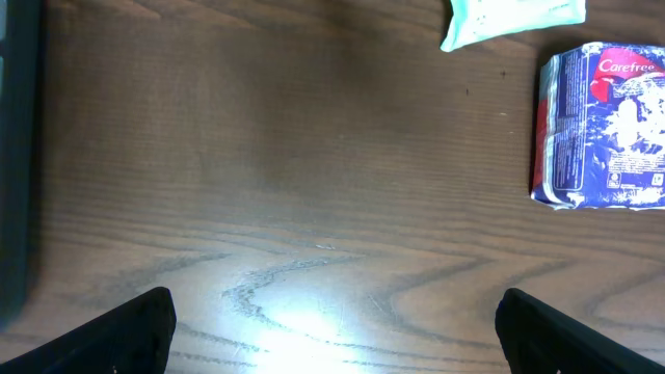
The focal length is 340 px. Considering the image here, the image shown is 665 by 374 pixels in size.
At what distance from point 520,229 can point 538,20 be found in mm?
187

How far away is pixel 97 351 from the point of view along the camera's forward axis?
6.7 centimetres

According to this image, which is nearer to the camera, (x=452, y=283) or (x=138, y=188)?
(x=138, y=188)

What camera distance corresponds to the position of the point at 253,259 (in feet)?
0.887

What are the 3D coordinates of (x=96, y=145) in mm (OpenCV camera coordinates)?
(-183, -32, 256)

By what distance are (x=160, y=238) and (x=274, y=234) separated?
0.289 ft

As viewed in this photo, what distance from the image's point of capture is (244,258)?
27.0 centimetres

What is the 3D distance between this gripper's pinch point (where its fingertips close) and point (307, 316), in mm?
195

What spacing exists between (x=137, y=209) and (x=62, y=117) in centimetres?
8.8

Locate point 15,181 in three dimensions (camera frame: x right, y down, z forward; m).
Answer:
(-0.225, -0.005, 0.235)

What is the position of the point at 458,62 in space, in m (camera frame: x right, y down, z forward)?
(0.108, -0.109, 0.293)

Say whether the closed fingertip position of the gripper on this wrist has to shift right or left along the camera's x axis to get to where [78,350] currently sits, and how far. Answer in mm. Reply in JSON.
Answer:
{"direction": "left", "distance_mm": 47}

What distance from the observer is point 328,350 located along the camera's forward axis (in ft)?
0.912

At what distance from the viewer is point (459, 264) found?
0.960 ft

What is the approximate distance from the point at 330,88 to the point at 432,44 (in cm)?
9.8

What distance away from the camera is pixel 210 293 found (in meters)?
0.266

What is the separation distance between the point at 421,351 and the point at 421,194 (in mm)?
135

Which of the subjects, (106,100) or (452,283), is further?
(452,283)

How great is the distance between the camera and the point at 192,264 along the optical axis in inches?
10.41

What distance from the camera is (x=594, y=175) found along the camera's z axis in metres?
0.256

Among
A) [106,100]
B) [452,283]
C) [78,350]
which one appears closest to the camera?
[78,350]

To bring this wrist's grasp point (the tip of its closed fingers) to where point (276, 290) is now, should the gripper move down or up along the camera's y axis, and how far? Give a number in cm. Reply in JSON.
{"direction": "down", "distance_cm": 4.9}

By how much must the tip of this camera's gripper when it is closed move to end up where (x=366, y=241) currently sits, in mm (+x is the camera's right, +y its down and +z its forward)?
(27, 11, 187)

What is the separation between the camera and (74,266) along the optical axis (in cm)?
25.3

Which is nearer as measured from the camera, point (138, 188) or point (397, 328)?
point (138, 188)

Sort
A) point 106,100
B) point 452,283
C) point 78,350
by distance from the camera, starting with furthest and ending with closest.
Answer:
1. point 452,283
2. point 106,100
3. point 78,350

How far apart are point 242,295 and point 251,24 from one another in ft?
0.715
